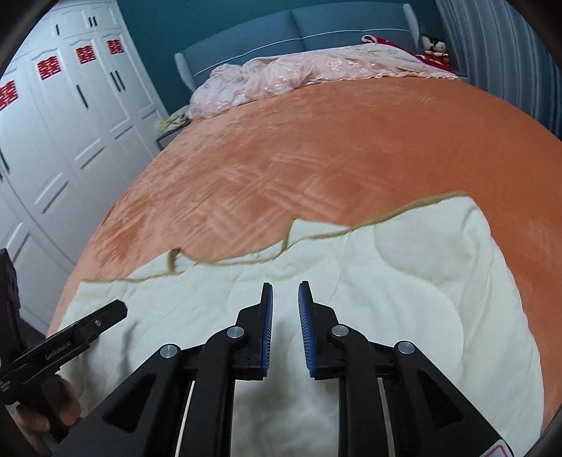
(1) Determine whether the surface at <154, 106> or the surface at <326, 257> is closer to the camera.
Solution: The surface at <326, 257>.
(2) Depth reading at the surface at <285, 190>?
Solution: Somewhere near 0.327 metres.
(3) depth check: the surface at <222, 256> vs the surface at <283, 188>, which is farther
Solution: The surface at <283, 188>.
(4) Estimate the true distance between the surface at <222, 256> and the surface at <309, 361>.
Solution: Best guess: 0.221 metres.
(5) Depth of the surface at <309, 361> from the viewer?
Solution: Its depth is about 0.068 metres.
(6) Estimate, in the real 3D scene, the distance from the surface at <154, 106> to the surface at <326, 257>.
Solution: Looks like 2.209 metres.
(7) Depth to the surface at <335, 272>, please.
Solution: Around 0.163 metres.
